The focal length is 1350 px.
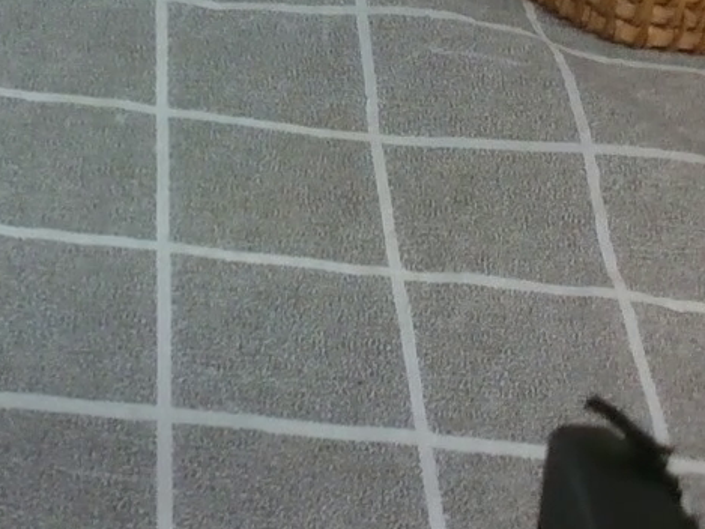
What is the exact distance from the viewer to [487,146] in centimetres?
31.0

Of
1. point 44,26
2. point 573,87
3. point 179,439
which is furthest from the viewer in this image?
point 573,87

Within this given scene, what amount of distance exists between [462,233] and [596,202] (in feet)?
0.116

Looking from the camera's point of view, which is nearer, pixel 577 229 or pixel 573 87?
pixel 577 229

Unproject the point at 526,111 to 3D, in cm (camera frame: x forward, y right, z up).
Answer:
(32.1, 4.0, 3.5)

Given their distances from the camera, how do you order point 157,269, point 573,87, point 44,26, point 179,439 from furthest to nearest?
1. point 573,87
2. point 44,26
3. point 157,269
4. point 179,439

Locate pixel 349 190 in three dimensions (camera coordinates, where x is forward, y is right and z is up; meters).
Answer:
(0.289, -0.001, 0.016)

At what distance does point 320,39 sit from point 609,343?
0.321 ft

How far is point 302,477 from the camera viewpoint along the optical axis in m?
0.239

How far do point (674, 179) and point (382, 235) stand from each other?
7.6 centimetres

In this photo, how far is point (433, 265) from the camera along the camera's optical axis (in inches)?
11.08

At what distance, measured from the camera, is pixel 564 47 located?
34.2 centimetres

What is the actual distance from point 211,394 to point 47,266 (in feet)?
0.132

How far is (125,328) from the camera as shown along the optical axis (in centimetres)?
24.9

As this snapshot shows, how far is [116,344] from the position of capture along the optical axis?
246mm

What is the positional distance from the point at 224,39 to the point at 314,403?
0.330ft

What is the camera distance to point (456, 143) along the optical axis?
308mm

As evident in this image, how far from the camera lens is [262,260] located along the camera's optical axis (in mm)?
269

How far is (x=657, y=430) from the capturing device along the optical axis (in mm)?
269

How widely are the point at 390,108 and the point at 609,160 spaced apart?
0.168 ft

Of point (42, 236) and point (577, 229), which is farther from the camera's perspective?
point (577, 229)

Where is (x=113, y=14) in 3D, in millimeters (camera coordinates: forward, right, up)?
(306, -55, 58)
